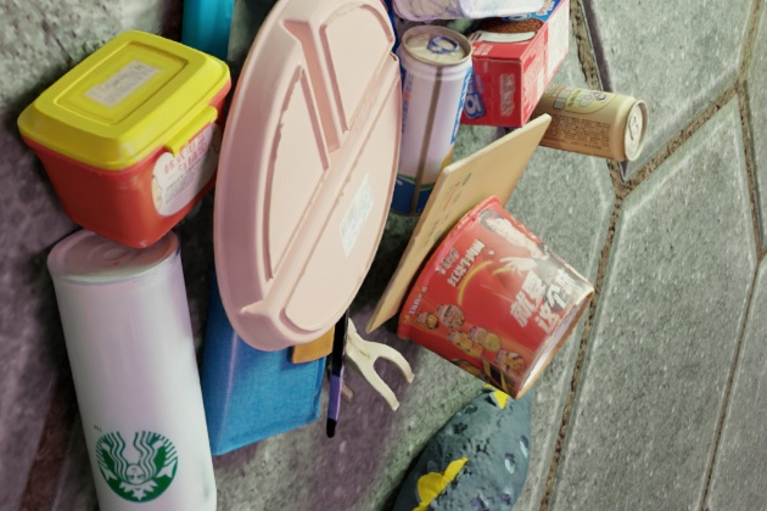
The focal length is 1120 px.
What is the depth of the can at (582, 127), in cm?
99.9
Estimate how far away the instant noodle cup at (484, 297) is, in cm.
88.3
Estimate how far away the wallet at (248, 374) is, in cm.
72.6
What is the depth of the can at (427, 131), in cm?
79.2
